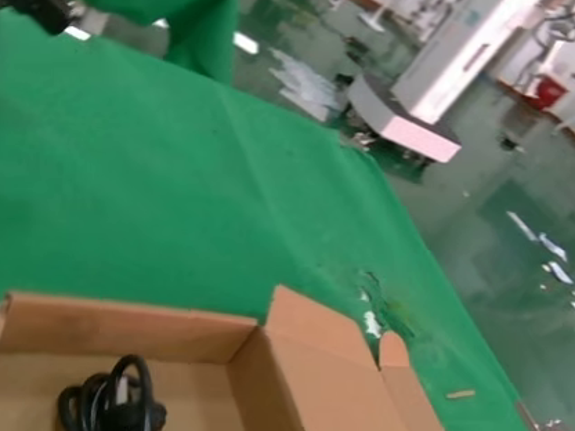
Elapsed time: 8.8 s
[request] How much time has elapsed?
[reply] 8.8 s have elapsed.
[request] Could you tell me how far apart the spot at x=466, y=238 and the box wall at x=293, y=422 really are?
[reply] about 2.73 m
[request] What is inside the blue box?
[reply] The box is actually brown cardboard, and it holds a coiled black cable.
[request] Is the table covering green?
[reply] Yes, the table covering is green.
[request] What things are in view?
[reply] An open cardboard box, a coiled black cable, a green-covered table, a white machine-like object on a base, and scattered debris on the floor are in view.
